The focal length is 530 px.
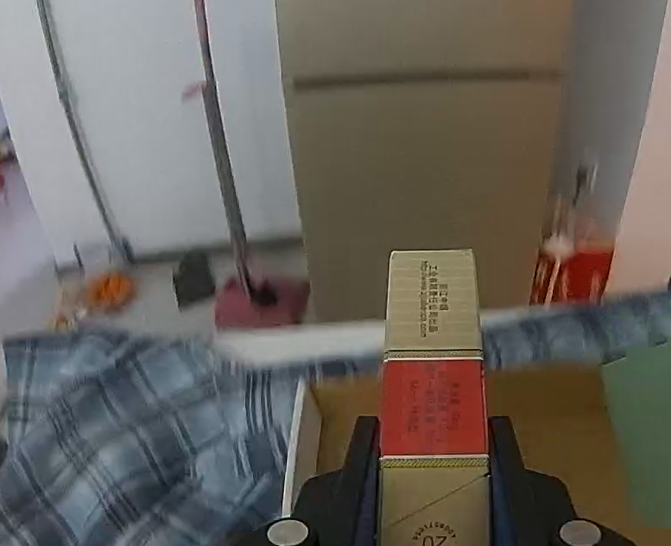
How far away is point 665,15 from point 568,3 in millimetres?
285

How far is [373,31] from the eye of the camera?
844 mm

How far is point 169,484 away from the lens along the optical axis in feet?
0.94

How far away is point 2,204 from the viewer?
2310 millimetres

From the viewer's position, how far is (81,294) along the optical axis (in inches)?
63.69

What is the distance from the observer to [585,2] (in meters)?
1.19

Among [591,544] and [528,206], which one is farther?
[528,206]

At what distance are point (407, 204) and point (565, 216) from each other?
581mm

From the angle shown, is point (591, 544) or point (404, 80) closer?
point (591, 544)

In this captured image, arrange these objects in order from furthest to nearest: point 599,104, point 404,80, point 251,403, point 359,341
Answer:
point 599,104 → point 404,80 → point 359,341 → point 251,403

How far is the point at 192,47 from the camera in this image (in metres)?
1.32

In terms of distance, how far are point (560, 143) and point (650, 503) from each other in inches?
60.13

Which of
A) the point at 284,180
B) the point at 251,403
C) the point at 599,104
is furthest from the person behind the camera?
the point at 284,180

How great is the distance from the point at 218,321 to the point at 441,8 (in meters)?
0.96

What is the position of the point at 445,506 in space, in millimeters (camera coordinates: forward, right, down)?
(96, 20, 46)

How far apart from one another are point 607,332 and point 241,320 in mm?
1116

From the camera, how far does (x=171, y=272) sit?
5.618 ft

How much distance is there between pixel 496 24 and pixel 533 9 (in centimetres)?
7.5

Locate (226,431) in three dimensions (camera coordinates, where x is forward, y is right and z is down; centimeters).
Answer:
(32.3, -7.1, 9.9)

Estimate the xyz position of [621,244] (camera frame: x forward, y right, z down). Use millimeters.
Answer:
(1244, 742, -80)

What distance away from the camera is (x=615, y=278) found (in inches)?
51.77

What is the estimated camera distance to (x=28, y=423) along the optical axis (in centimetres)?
29.1

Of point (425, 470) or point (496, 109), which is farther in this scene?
point (496, 109)
